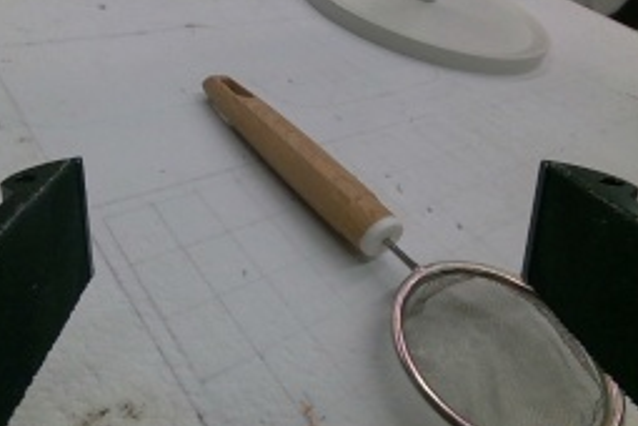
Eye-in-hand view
| true width of the handle seen at (x=301, y=164) | 20 mm. |
| distance camera to the handle seen at (x=301, y=164) | 226 mm. |
